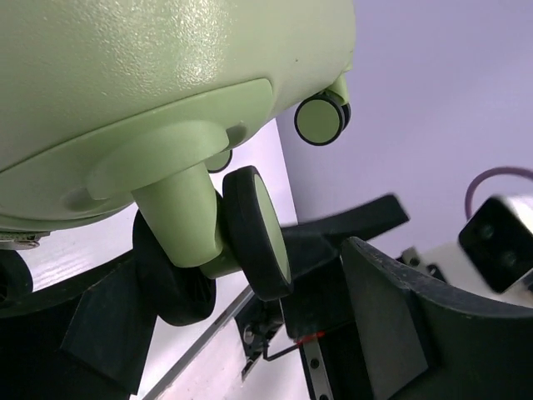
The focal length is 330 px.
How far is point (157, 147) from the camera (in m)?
0.076
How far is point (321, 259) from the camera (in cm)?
21.6
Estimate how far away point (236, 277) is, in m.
0.509
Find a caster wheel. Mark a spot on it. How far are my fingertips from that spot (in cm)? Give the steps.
Where the fingertips would meet: pixel (256, 240), depth ≈ 14.9 cm
Caster wheel: pixel (256, 237), depth ≈ 10.7 cm
Forward = object depth - fingertip depth = 10.7 - 14.9 = -4.2 cm
Right of the fingertips ≈ 0.2 cm
Down from the fingertips ≈ -0.5 cm
Straight-line distance = √(forward² + right² + down²) = √((-4.2)² + 0.2² + (-0.5)²) = 4.2 cm
